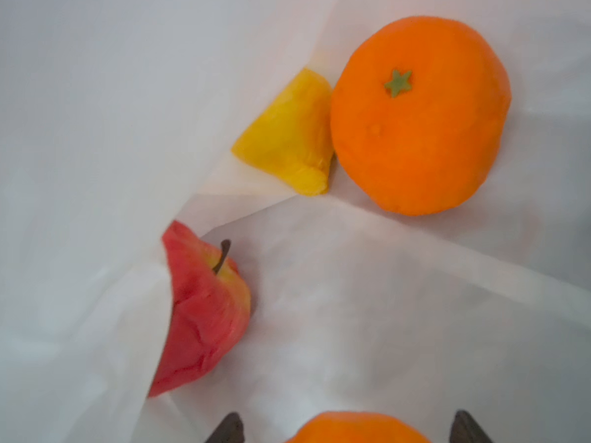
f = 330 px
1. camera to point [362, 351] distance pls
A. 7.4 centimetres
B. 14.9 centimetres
B
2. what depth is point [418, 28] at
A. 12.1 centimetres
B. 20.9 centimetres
A
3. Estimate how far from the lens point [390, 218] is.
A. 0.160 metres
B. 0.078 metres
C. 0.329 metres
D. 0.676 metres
A
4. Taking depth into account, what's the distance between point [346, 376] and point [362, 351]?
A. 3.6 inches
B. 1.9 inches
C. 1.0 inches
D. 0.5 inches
D
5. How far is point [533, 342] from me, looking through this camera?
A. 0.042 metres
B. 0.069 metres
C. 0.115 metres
C
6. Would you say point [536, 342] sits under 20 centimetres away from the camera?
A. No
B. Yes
B
